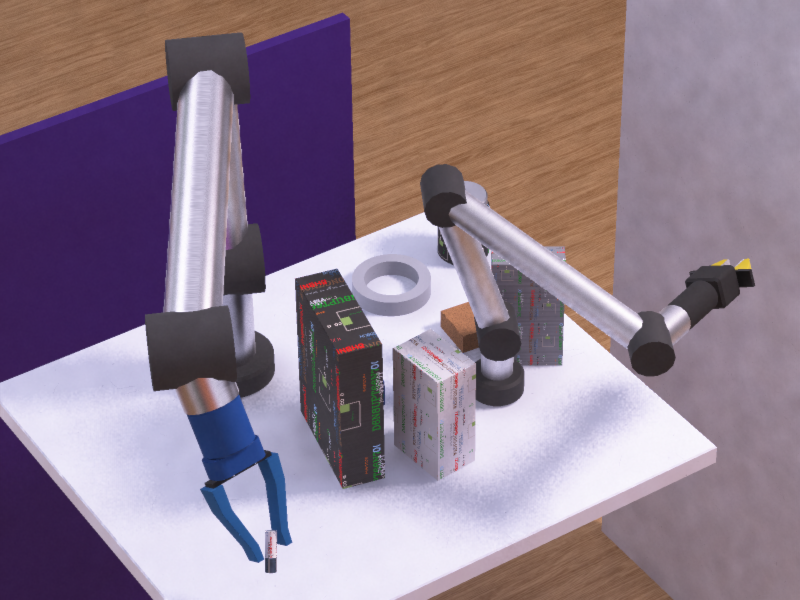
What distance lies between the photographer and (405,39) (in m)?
5.801

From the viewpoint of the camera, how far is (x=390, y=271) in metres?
3.808

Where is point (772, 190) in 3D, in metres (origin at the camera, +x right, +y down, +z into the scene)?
(0.520, -0.153, 3.804)

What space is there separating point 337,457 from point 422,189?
357 mm

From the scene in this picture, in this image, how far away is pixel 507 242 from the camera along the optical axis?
3362 mm

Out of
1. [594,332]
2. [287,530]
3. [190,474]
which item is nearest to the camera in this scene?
[287,530]

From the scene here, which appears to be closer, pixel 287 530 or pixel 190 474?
pixel 287 530

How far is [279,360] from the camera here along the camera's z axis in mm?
3667

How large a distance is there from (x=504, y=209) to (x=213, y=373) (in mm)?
2224

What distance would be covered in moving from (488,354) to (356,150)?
199.4 centimetres

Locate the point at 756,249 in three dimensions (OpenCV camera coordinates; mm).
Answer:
(509, -72, 3891)

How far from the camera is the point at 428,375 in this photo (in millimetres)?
3384

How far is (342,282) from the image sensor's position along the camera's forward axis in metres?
3.438

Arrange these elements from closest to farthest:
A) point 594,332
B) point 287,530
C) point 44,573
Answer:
1. point 287,530
2. point 44,573
3. point 594,332

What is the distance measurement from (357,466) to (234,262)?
30.6 cm

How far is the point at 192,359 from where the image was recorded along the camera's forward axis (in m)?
3.138

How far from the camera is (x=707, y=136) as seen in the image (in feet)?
12.780

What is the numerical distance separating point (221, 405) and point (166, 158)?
85.2cm

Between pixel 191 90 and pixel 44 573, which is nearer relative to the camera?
pixel 191 90

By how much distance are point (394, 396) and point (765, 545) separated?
92.4cm

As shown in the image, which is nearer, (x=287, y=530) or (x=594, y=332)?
(x=287, y=530)

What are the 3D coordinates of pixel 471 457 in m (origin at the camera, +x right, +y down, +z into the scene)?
(0.092, 0.202, 3.495)

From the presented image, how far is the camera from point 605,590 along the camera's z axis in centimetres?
449.0
